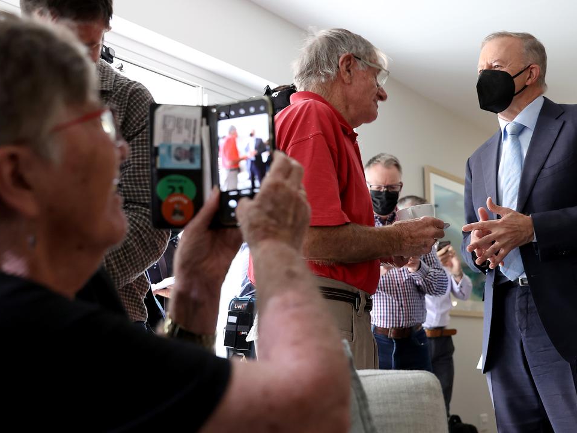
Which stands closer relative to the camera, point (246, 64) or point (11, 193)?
point (11, 193)

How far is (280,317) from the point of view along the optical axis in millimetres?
652

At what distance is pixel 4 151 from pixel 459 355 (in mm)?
5674

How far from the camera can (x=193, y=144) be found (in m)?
0.92

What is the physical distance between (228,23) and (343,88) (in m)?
2.17

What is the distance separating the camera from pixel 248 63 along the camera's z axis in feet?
13.4

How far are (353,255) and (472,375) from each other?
4.76 m

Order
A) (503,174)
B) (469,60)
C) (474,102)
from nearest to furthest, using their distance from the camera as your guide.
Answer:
(503,174) < (469,60) < (474,102)

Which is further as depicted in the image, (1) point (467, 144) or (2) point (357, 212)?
(1) point (467, 144)

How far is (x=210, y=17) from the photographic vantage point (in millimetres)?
3804

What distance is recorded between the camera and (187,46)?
364cm

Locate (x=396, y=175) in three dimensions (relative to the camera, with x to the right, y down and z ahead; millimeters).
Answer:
(590, -224, 3537)

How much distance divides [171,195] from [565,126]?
1.53 meters

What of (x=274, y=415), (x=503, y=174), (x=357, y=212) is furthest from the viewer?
(x=503, y=174)

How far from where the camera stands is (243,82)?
4193mm

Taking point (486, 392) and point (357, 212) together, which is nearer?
point (357, 212)

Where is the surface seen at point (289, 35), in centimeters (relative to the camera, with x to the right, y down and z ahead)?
(1, -124, 449)

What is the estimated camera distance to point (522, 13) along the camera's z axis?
4.47 m

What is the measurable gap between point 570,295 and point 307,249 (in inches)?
32.0

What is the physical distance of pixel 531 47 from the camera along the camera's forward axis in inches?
92.4

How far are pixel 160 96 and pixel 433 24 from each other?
206cm

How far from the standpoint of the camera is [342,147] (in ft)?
5.78

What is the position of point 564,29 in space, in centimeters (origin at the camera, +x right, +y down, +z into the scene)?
(201, -137, 469)
